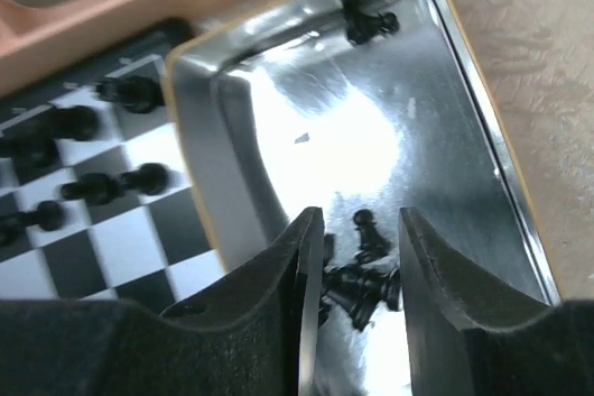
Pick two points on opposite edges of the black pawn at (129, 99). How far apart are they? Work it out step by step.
Real size ≈ 1.6 cm
Edges: (127, 77), (131, 113)
Apparent size = sqrt((131 - 127)^2 + (113 - 77)^2) = 36 px
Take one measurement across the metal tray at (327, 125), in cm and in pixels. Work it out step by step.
Real size ≈ 13.1 cm
Edges: (207, 234), (497, 118)
Apparent size = sqrt((497 - 207)^2 + (234 - 118)^2) = 312 px
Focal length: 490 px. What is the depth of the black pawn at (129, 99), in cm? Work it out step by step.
Distance = focal length * real size / apparent size = 490 * 1.6 / 36 = 21.8 cm
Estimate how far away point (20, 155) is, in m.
0.232
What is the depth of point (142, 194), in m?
0.227
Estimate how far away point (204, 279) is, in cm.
22.7
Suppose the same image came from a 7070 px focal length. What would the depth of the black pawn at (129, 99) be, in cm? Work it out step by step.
Distance = focal length * real size / apparent size = 7070 * 1.6 / 36 = 314.2 cm
